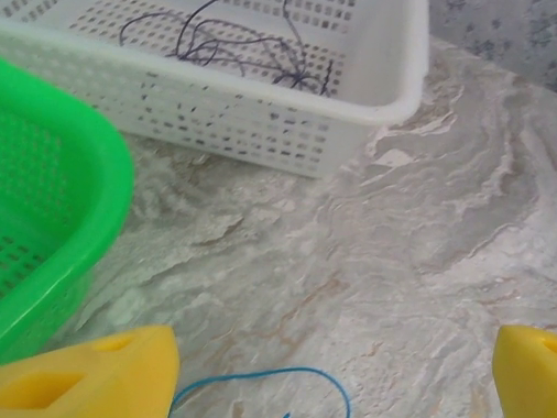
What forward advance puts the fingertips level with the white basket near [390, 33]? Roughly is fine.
About 12 inches.
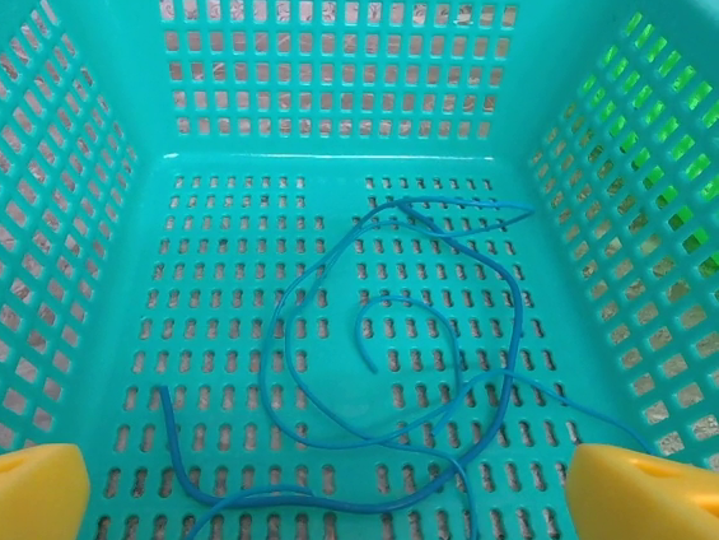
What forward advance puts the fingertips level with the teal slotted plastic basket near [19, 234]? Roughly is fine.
About 3 inches.
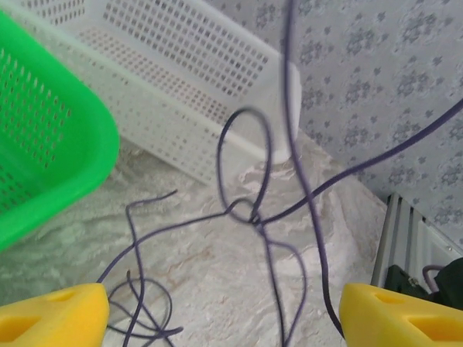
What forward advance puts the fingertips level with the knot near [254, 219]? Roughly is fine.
About 10 inches.
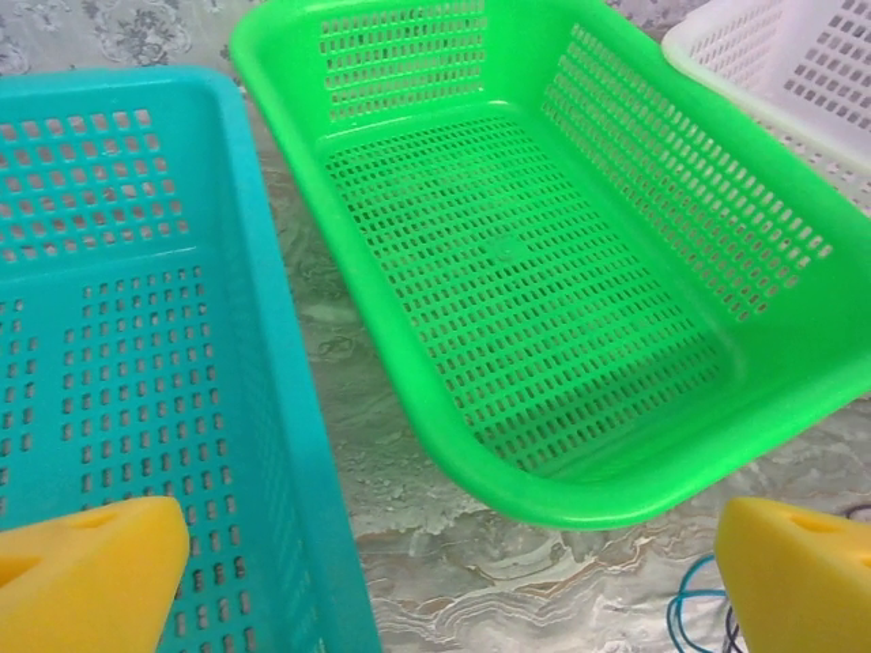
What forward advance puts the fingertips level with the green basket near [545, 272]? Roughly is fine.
About 11 inches.
